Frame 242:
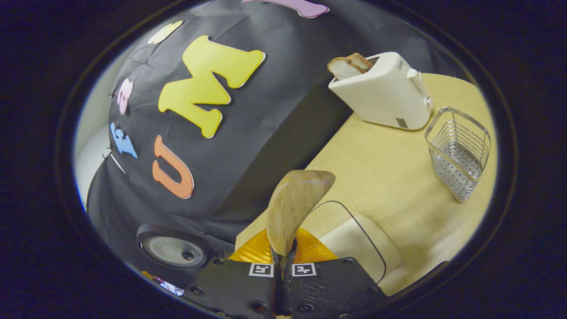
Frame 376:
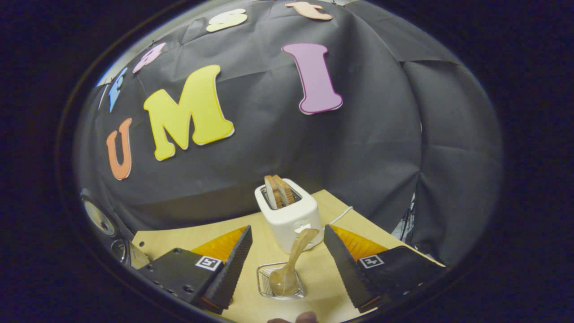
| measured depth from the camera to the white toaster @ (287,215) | 29 cm |
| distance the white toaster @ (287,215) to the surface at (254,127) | 29 cm |
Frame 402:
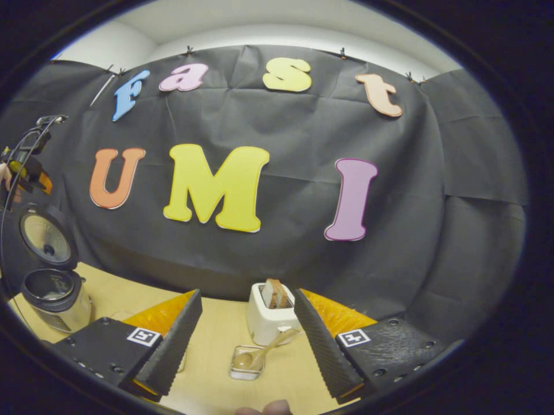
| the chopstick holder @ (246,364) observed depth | 27 cm |
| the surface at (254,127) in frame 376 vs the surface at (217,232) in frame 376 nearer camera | the surface at (254,127) in frame 376 |
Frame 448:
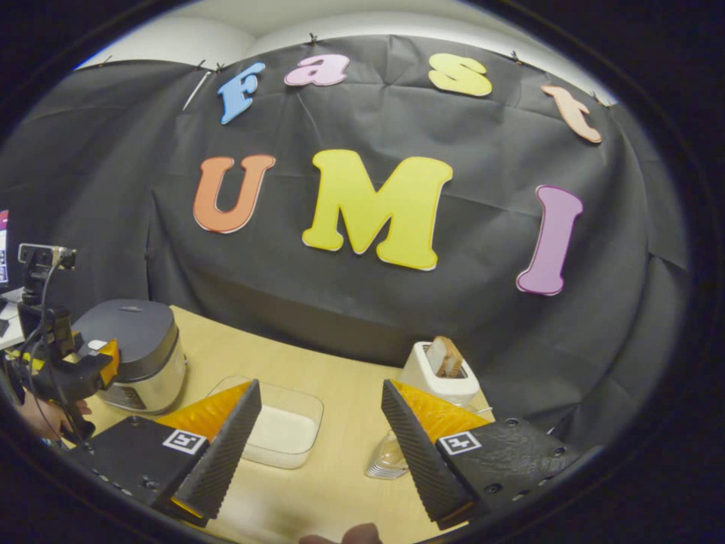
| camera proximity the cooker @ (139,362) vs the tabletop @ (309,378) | the cooker |
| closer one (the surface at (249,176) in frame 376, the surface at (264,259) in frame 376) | the surface at (264,259) in frame 376 |
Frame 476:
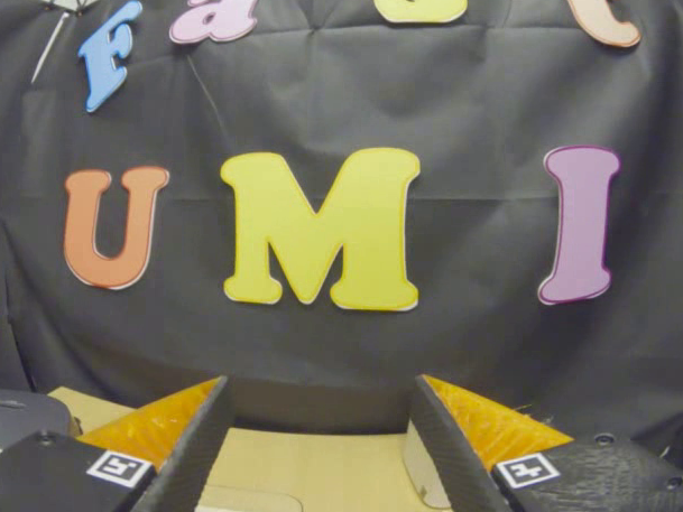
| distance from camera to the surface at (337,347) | 63 cm |
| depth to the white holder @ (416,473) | 50 cm |
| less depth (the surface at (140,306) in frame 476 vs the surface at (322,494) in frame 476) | the surface at (322,494) in frame 476 |
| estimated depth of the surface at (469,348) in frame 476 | 59 cm |
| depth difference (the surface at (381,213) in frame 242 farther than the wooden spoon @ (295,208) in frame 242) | 12 cm |
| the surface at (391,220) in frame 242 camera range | 19 cm |
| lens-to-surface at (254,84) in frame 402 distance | 62 cm |
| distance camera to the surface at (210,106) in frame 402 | 60 cm |
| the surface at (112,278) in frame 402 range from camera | 56 cm |
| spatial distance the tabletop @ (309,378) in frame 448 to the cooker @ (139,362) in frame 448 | 43 cm |
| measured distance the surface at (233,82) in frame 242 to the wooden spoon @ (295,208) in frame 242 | 43 cm |
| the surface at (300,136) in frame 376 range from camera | 44 cm |
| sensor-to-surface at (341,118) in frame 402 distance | 61 cm |
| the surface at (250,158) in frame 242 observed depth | 50 cm |
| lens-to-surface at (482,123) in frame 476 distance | 57 cm |
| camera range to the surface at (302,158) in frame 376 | 48 cm |
